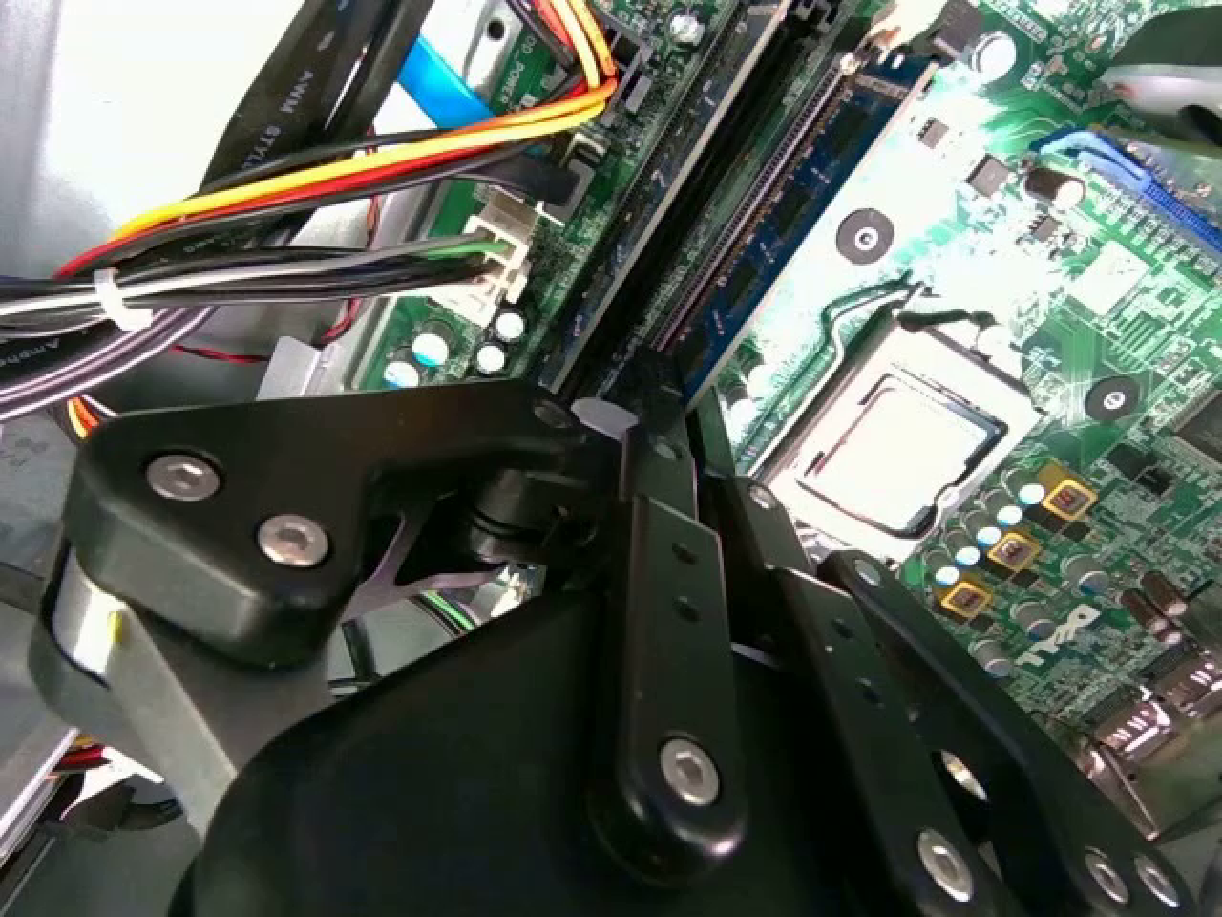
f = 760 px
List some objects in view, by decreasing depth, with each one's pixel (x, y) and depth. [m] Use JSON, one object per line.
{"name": "green motherboard", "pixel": [1110, 314], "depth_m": 0.166}
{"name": "blue RAM stick", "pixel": [1087, 148], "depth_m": 0.136}
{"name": "blue cable", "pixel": [426, 77], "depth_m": 0.108}
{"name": "white cable tie", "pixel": [109, 295], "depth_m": 0.106}

